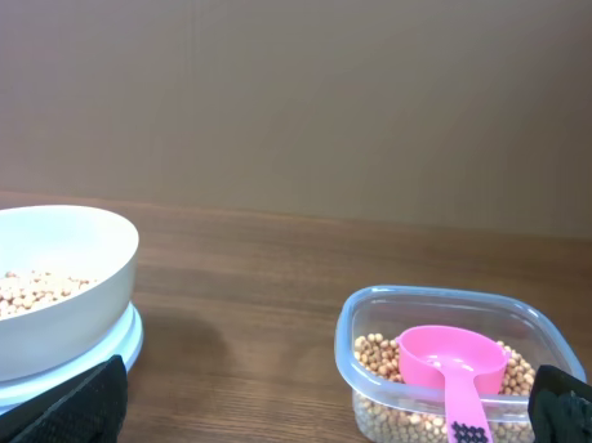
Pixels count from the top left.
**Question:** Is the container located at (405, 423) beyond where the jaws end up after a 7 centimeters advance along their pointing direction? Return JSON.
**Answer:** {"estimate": true}

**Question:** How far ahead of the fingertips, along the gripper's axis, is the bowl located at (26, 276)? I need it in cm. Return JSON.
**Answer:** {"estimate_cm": 22.4}

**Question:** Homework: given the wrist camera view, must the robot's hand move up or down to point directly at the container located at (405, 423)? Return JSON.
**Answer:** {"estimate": "down"}

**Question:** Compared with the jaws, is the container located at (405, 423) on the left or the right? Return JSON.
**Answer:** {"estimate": "right"}

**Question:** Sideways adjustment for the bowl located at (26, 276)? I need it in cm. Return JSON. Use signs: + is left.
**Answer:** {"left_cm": 25.3}

